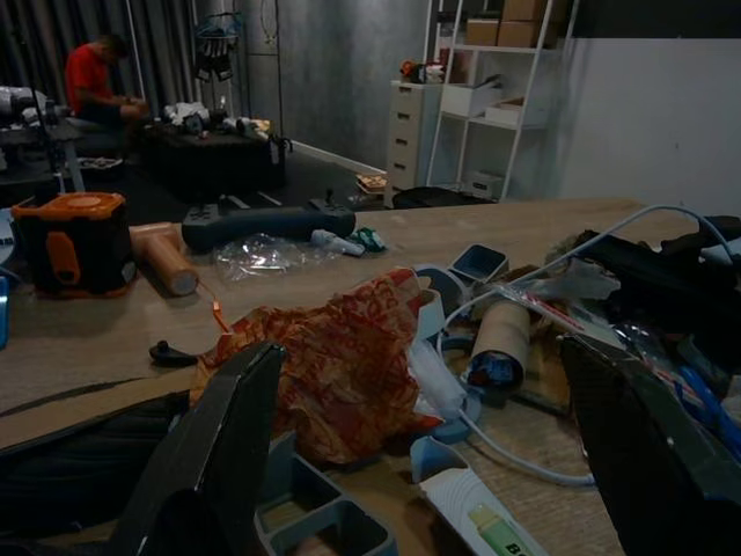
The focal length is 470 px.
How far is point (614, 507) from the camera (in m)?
0.083
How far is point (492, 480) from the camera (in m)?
0.278
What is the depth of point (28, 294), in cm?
43.8
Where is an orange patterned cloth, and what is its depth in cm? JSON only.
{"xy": [349, 390], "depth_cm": 28.2}
